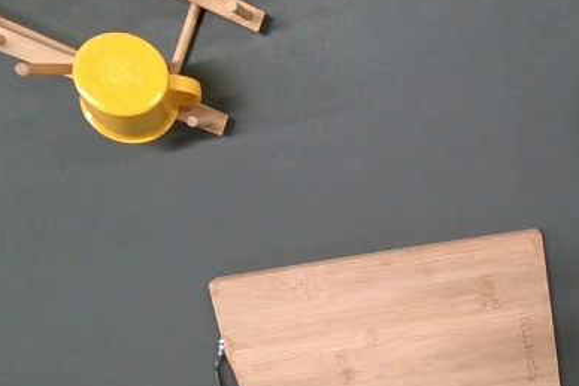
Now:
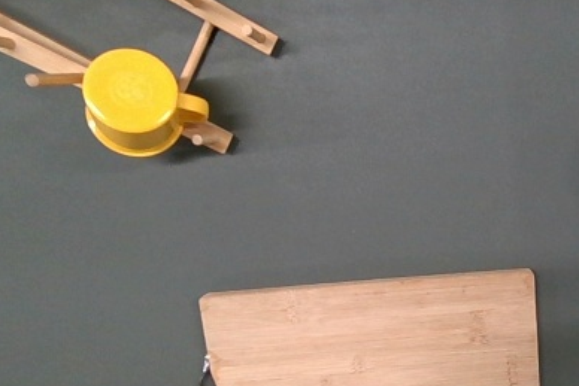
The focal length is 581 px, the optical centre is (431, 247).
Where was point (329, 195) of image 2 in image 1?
[328, 170]
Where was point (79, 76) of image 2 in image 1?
[69, 65]
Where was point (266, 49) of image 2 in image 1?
[254, 27]
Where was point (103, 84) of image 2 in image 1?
[93, 69]
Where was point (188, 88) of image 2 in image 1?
[180, 71]
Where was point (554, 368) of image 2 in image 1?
[569, 329]
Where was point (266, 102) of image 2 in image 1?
[258, 80]
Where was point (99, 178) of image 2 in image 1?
[100, 170]
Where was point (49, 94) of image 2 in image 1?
[45, 90]
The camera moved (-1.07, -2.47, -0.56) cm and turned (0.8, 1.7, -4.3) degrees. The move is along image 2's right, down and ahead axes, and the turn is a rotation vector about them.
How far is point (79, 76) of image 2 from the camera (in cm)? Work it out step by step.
In image 1: (69, 65)
Lens distortion: small
Without the rotation = (69, 65) rotated by (-0.8, -1.7, 4.3) degrees = (61, 43)
Disparity in y = 43 − 76 = -33 px
Pixels from centre = 43 − 247 = -204 px
Depth = (focal length × move down − pixels from centre × move ahead) ÷ disparity = (581 × (-2.47) − (-204) × (-0.56)) ÷ (-33) = (-1435.07 − 114.24) ÷ (-33) = -1549.31 ÷ (-33) = 46.9 cm
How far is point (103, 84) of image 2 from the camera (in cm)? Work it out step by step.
In image 1: (93, 69)
Lens distortion: small
Without the rotation = (93, 69) rotated by (-0.8, -1.7, 4.3) degrees = (85, 49)
Disparity in y = 49 − 84 = -35 px
Pixels from centre = 49 − 247 = -198 px
Depth = (focal length × move down − pixels from centre × move ahead) ÷ disparity = (581 × (-2.47) − (-198) × (-0.56)) ÷ (-35) = (-1435.07 − 110.88) ÷ (-35) = -1545.95 ÷ (-35) = 44.2 cm
